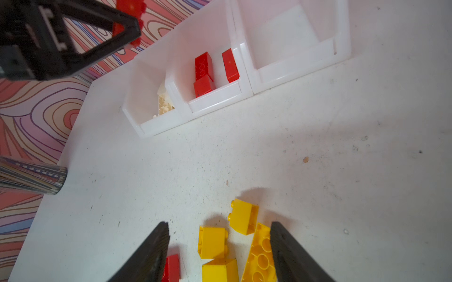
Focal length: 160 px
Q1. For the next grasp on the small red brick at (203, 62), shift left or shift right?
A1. left

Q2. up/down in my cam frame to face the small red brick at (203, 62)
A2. up

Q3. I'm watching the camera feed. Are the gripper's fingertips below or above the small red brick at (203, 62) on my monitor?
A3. below

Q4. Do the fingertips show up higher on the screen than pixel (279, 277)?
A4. yes

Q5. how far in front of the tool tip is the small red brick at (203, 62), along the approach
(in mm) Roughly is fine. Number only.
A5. 296

